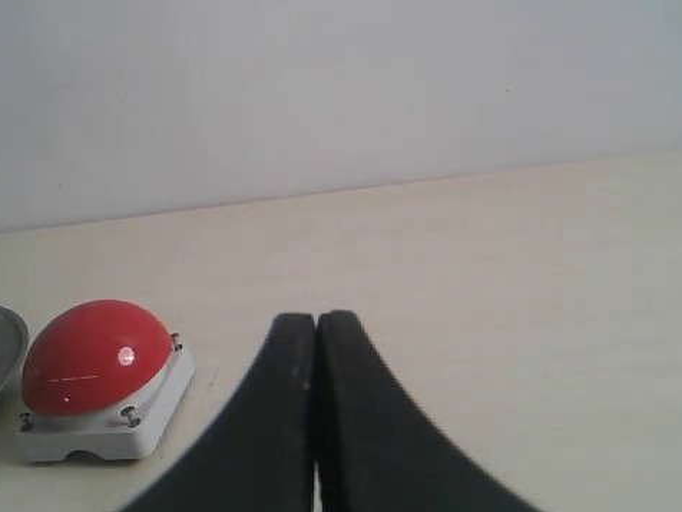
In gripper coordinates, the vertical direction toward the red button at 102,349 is down.
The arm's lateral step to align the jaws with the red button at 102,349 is 4.7 inches to the left.
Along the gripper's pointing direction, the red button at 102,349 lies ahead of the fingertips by 9.9 inches.
